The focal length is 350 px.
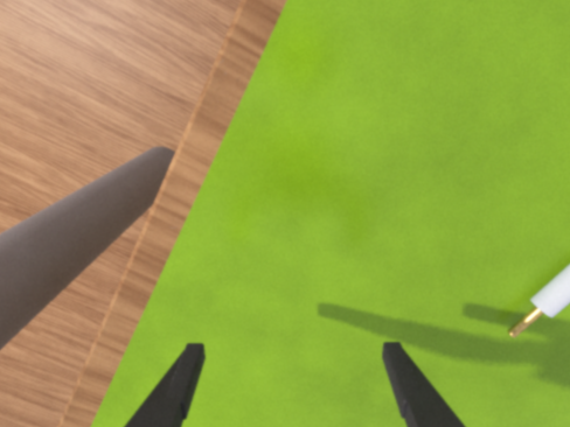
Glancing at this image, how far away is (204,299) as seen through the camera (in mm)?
163

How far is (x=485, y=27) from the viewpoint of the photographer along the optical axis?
0.11 meters

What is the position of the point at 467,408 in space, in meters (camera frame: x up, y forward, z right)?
(-0.103, 0.184, 0.097)

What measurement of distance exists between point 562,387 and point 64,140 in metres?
0.89

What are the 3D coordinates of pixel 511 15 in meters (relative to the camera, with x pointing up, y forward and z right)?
(0.065, 0.112, 0.075)

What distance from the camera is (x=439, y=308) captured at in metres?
0.16

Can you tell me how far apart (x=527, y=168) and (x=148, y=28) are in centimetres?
72.8

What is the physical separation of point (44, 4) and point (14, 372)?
3.304 ft

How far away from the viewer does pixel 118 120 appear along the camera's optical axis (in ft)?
2.44

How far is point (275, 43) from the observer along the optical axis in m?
0.12

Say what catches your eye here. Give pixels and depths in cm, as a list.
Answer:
- plug (560,292): 14.3 cm

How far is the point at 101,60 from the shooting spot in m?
0.70

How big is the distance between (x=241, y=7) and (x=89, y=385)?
0.20 meters

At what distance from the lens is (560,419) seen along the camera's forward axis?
0.18m

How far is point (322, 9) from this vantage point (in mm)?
114
